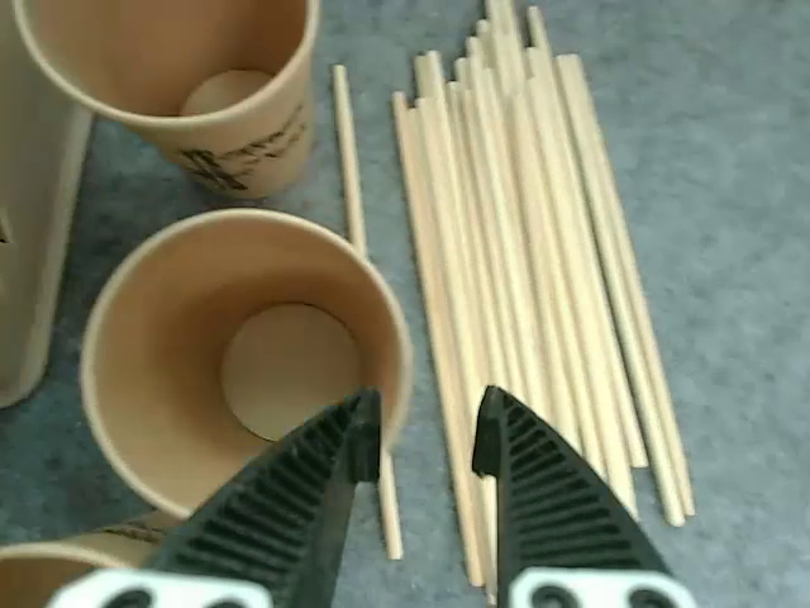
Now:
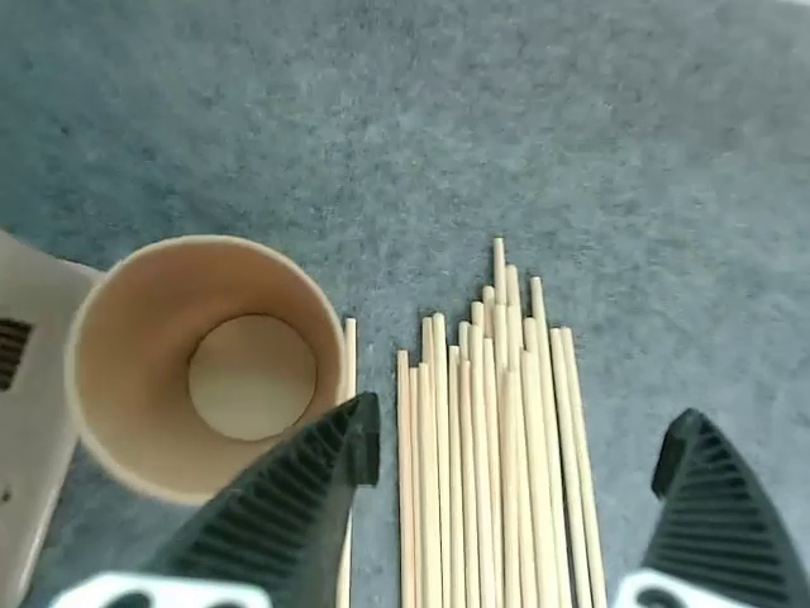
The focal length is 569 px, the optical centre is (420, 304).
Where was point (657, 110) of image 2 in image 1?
out of view
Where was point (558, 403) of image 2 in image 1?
[575, 137]
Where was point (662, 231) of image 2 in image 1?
out of view
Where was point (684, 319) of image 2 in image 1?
[703, 40]
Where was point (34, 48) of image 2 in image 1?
out of view
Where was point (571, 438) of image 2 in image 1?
[592, 169]
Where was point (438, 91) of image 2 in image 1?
out of view
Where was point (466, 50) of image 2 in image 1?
out of view
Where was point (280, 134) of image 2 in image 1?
out of view
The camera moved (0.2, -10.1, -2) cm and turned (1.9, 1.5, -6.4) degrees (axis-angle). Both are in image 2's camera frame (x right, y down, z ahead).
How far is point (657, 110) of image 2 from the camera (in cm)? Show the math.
Match in image 1: out of view, so can't triangulate
Depth by eye ≈ 30.5 cm
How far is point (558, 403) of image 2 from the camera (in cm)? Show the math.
Match in image 1: (575, 137)
Lens distortion: small
With the camera's turn undone = (575, 137) rotated by (-1.9, -1.5, 6.4) degrees = (574, 176)
Shift in y = 176 - 403 = -227 px
Pixels from centre = 176 - 304 = -128 px
Depth = (focal length · move down - pixels from centre · move ahead) / shift = (569 · (-10.1) - (-128) · (-2)) / (-227) = (-5746.9 - 256) / (-227) = -6002.9 / (-227) = 26.4 cm
